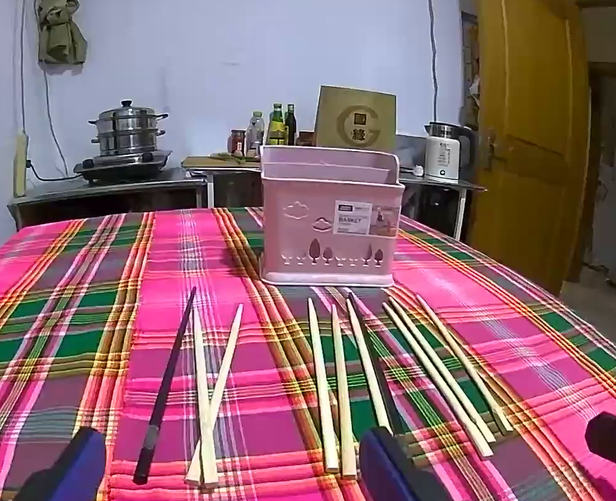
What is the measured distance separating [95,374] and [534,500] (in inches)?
11.57

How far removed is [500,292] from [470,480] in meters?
0.310

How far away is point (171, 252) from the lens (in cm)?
47.9

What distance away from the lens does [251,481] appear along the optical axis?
163 millimetres

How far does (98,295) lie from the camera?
1.131ft

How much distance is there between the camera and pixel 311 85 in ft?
5.603

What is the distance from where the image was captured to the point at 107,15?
1.390 m

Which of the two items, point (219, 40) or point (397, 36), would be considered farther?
point (397, 36)

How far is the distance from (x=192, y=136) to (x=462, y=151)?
1.157m

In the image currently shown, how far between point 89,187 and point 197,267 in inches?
39.84

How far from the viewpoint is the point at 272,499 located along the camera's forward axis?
0.154 meters

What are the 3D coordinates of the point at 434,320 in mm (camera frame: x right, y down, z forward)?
(120, 60, 345)

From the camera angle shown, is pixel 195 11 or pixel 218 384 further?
pixel 195 11

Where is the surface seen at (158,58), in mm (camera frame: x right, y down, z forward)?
(-612, -905, 1519)

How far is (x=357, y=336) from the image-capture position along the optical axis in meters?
0.305

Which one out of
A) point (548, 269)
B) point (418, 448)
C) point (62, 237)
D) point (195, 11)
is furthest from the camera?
point (548, 269)

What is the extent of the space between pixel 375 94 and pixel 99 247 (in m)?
1.144

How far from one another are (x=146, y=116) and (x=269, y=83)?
0.601m

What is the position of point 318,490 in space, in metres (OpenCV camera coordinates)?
(0.009, 0.114, 0.162)

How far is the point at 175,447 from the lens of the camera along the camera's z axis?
0.177m

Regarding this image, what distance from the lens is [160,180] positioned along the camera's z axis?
4.068 feet

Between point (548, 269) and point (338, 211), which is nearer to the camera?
point (338, 211)

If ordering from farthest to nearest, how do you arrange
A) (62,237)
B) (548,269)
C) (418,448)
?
1. (548,269)
2. (62,237)
3. (418,448)
